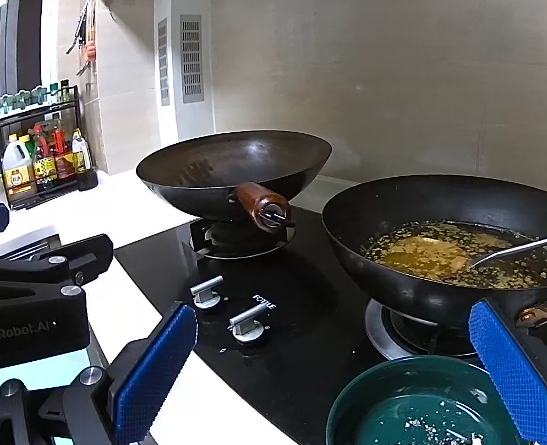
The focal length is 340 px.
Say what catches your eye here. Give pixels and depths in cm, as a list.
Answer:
- stove [277, 347]: 36.4 cm

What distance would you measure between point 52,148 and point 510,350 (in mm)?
1504

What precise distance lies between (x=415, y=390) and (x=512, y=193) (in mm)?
297

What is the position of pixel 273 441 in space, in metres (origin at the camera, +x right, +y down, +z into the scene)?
(-0.008, 0.193, 0.254)

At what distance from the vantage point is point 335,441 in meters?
0.198

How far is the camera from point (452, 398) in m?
0.237

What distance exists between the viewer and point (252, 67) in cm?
89.0

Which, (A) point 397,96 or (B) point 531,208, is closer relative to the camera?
(B) point 531,208

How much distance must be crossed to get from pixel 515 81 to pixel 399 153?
27.9 centimetres

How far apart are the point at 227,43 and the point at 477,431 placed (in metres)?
1.087

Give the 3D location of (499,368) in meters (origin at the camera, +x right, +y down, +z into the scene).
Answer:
(0.065, 0.045, 0.077)

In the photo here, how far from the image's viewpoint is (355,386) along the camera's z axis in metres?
0.232

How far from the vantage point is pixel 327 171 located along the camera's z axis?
80.3 centimetres

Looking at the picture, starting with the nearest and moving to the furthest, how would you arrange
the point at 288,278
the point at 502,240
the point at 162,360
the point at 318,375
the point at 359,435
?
the point at 162,360 → the point at 359,435 → the point at 318,375 → the point at 502,240 → the point at 288,278

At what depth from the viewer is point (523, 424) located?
0.058 meters

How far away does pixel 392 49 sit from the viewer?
0.566m

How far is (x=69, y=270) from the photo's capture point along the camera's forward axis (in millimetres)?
112

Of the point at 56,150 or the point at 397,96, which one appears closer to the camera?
the point at 397,96
